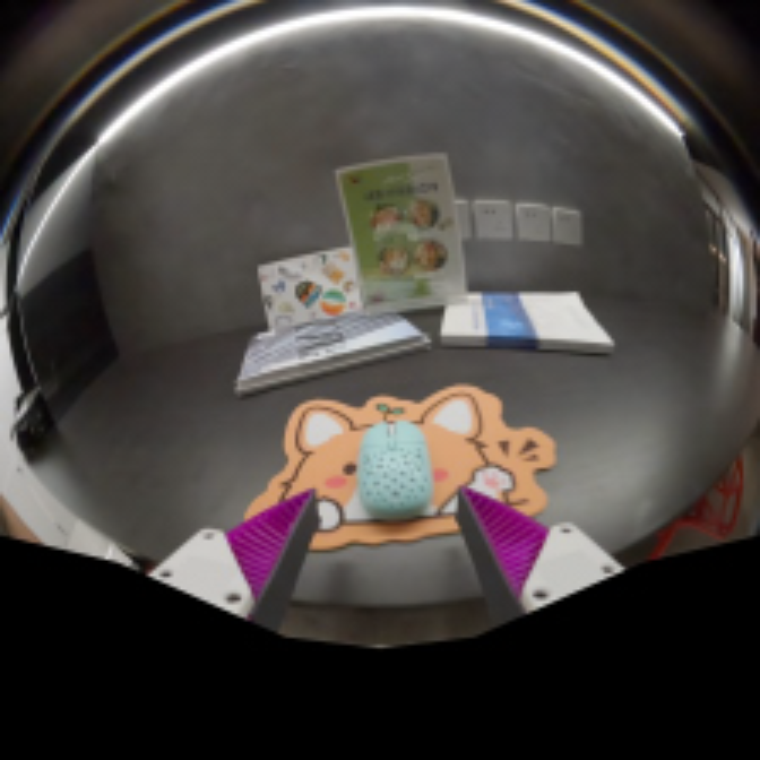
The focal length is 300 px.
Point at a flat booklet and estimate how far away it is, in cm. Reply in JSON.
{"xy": [330, 351], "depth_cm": 46.4}
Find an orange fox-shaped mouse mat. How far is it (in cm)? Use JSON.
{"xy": [327, 466], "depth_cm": 26.4}
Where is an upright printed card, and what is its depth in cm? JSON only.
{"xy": [405, 235], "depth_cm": 51.9}
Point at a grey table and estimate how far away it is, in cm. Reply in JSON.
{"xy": [178, 415], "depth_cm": 37.6}
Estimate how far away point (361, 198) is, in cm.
48.4
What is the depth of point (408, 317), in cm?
58.7
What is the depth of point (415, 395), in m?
0.35
